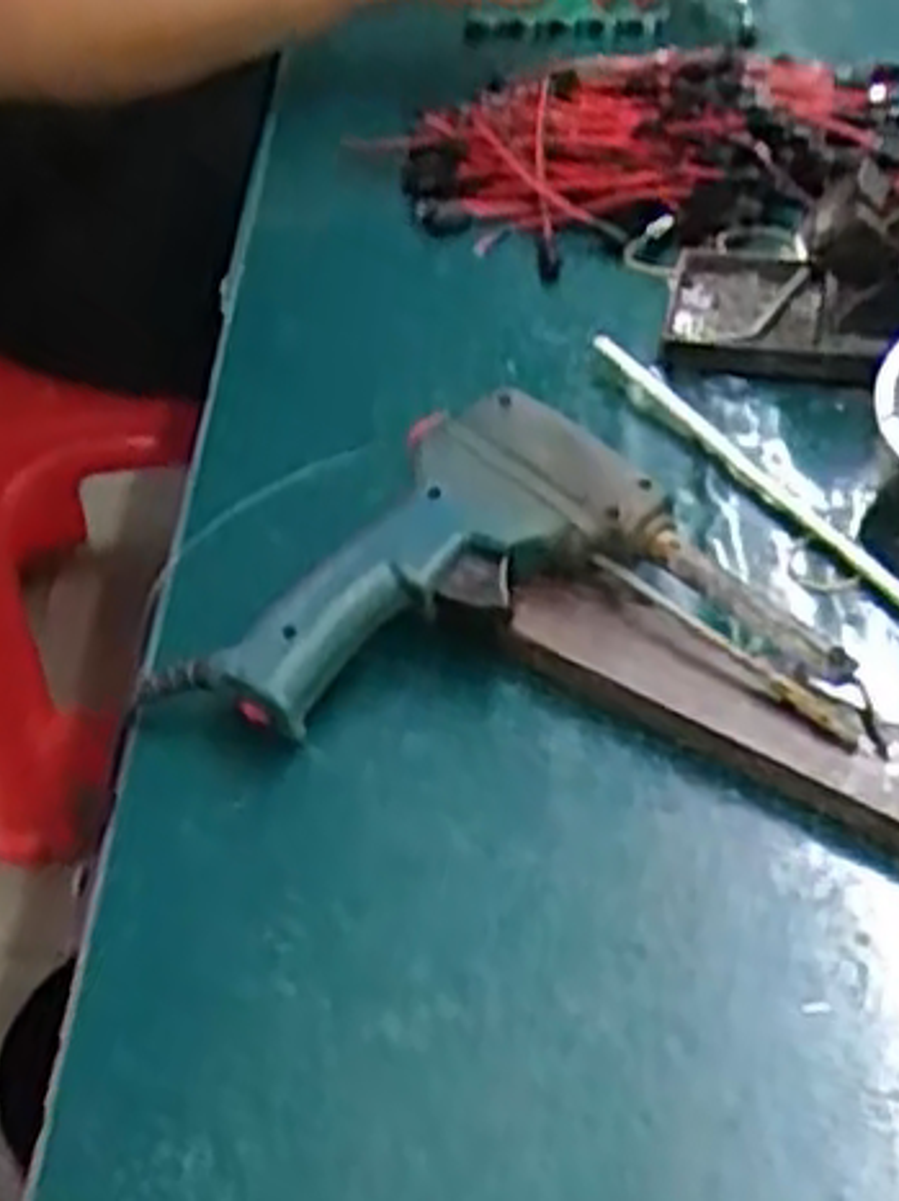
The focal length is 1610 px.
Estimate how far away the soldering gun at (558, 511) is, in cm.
57.0
